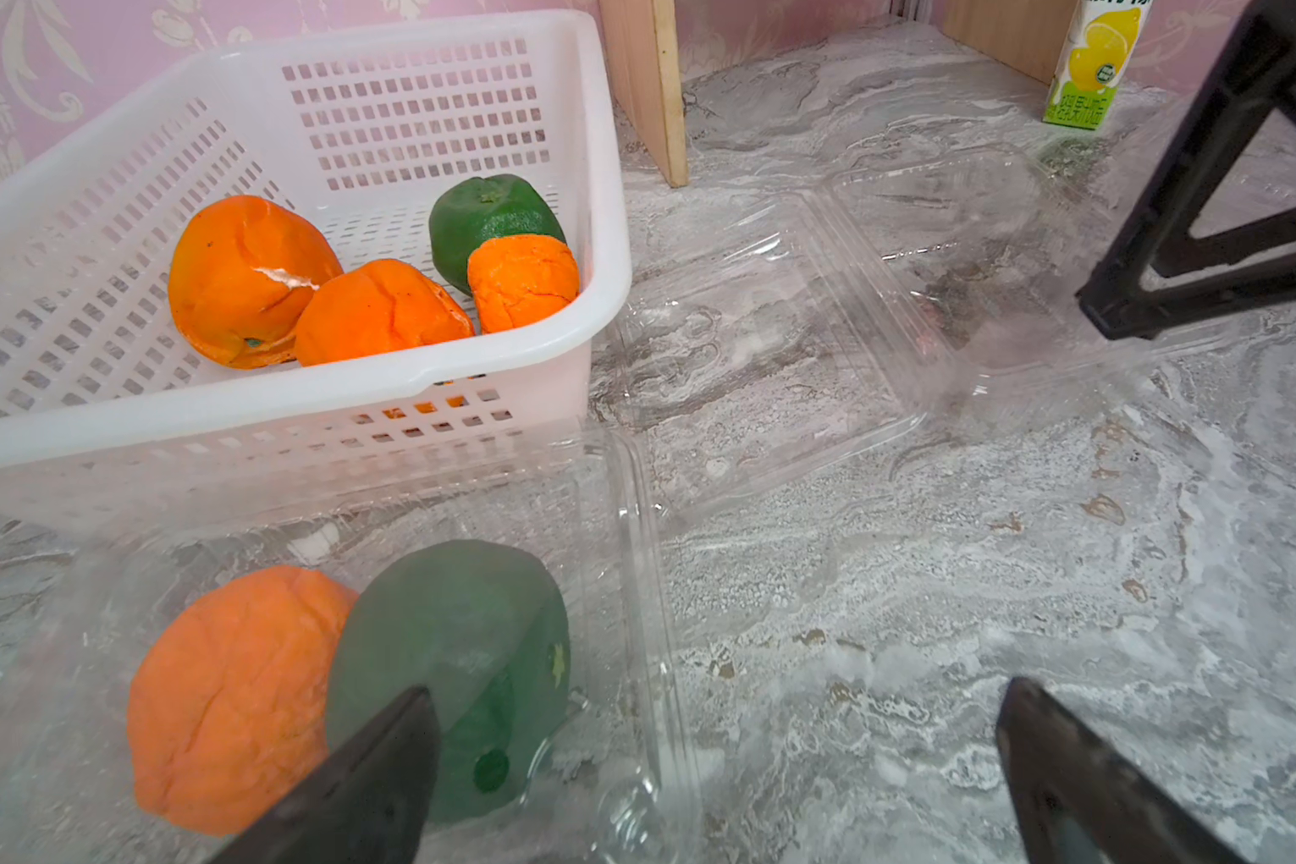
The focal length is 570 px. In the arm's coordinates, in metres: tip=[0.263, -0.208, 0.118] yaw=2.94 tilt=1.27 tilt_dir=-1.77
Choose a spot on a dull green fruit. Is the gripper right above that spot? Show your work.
Dull green fruit: pixel (459, 661)
Spot straight below the gripper: (730, 843)
Offset right in the picture ≈ -0.071 m
Offset up in the picture ≈ 0.028 m
Picture right, in the arm's axes = (cos(yaw), sin(yaw)) = (cos(2.94), sin(2.94)) = (-0.980, 0.200)
Picture up, in the arm's axes = (-sin(yaw), cos(yaw)) = (-0.200, -0.980)
Move = offset right * picture right + offset up * picture up = -0.071 * (-0.980, 0.200) + 0.028 * (-0.200, -0.980) = (0.064, -0.042) m
New position = tip + move = (0.263, -0.208) + (0.064, -0.042) = (0.327, -0.250) m
Distance to move = sqrt(0.064^2 + (-0.042)^2) = 0.077 m
Lined up (within 0.02 m)? 0.077 >= 0.02, so no
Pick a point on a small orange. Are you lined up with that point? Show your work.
Small orange: pixel (523, 283)
Spot straight below the gripper: (730, 843)
Offset right in the picture ≈ -0.090 m
Offset up in the picture ≈ 0.187 m
Picture right, in the arm's axes = (cos(yaw), sin(yaw)) = (cos(2.94), sin(2.94)) = (-0.980, 0.200)
Picture up, in the arm's axes = (-sin(yaw), cos(yaw)) = (-0.200, -0.980)
Move = offset right * picture right + offset up * picture up = -0.090 * (-0.980, 0.200) + 0.187 * (-0.200, -0.980) = (0.051, -0.201) m
New position = tip + move = (0.263, -0.208) + (0.051, -0.201) = (0.314, -0.409) m
Distance to move = sqrt(0.051^2 + (-0.201)^2) = 0.207 m
Lined up (within 0.02 m)? 0.207 >= 0.02, so no
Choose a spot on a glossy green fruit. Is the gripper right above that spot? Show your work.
Glossy green fruit: pixel (490, 216)
Spot straight below the gripper: (730, 843)
Offset right in the picture ≈ -0.124 m
Offset up in the picture ≈ 0.248 m
Picture right, in the arm's axes = (cos(yaw), sin(yaw)) = (cos(2.94), sin(2.94)) = (-0.980, 0.200)
Picture up, in the arm's axes = (-sin(yaw), cos(yaw)) = (-0.200, -0.980)
Move = offset right * picture right + offset up * picture up = -0.124 * (-0.980, 0.200) + 0.248 * (-0.200, -0.980) = (0.072, -0.268) m
New position = tip + move = (0.263, -0.208) + (0.072, -0.268) = (0.335, -0.476) m
Distance to move = sqrt(0.072^2 + (-0.268)^2) = 0.278 m
Lined up (within 0.02 m)? 0.278 >= 0.02, so no
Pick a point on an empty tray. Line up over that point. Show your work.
Empty tray: pixel (774, 343)
Spot straight below the gripper: (730, 843)
Offset right in the picture ≈ 0.029 m
Offset up in the picture ≈ 0.212 m
Picture right, in the arm's axes = (cos(yaw), sin(yaw)) = (cos(2.94), sin(2.94)) = (-0.980, 0.200)
Picture up, in the arm's axes = (-sin(yaw), cos(yaw)) = (-0.200, -0.980)
Move = offset right * picture right + offset up * picture up = 0.029 * (-0.980, 0.200) + 0.212 * (-0.200, -0.980) = (-0.071, -0.202) m
New position = tip + move = (0.263, -0.208) + (-0.071, -0.202) = (0.192, -0.410) m
Distance to move = sqrt((-0.071)^2 + (-0.202)^2) = 0.214 m
Already lined up (within 0.02 m)? 0.214 >= 0.02, so no
